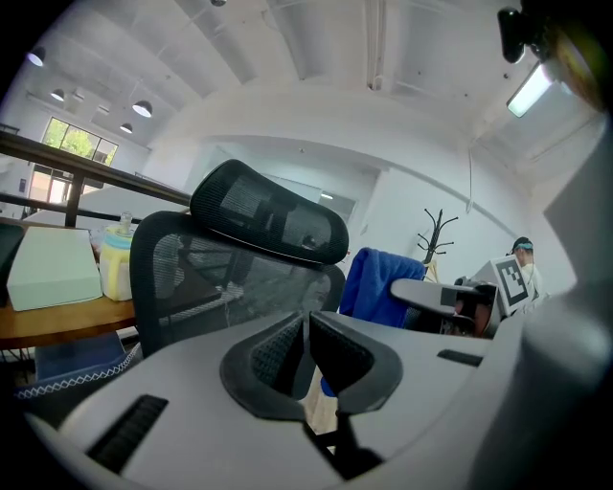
Quick one: depth of the headrest near (x=267, y=216)?
approx. 30.6 cm
How far is the point at (x=336, y=201) from me, looking through this camera?
approx. 351.2 cm
i need the depth for the coat stand near (x=437, y=234)
approx. 98.4 cm
What distance is there between the headrest near (x=267, y=216) and the coat stand near (x=437, y=234)?
approx. 138.5 cm
